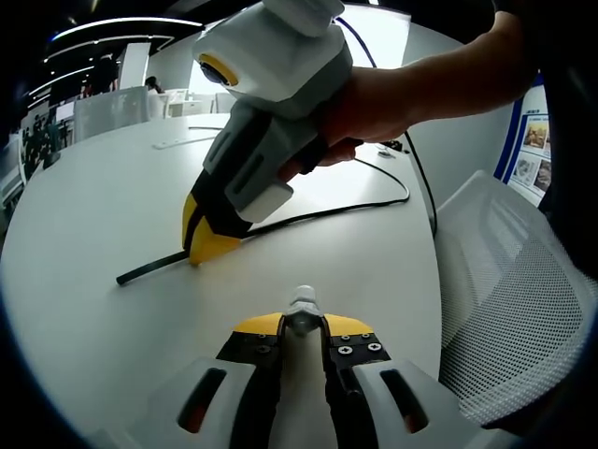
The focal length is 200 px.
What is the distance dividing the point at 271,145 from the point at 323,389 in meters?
0.146

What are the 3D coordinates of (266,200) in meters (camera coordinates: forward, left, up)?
(0.114, 0.021, 0.015)

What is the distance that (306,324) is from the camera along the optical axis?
0.116 m

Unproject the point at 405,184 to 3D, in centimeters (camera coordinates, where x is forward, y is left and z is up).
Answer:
(51.7, -30.2, 12.3)

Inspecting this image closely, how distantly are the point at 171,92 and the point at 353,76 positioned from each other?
3.726 metres

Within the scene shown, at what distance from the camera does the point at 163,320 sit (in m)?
0.096

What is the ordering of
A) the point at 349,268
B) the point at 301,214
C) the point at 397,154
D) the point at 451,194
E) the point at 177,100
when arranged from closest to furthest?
the point at 349,268 → the point at 301,214 → the point at 397,154 → the point at 451,194 → the point at 177,100

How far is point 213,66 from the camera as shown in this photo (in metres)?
0.064

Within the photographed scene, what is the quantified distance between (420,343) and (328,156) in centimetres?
16.9

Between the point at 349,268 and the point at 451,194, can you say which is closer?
the point at 349,268

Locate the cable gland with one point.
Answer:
[302,304]

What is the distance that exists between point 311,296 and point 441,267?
0.894 feet

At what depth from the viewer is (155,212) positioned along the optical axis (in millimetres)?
177

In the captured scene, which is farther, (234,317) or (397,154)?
(397,154)

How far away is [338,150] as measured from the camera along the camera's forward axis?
0.437ft

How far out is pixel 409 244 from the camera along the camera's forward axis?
0.248 m

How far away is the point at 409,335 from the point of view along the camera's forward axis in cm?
12.9

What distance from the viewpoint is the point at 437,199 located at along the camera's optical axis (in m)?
2.001
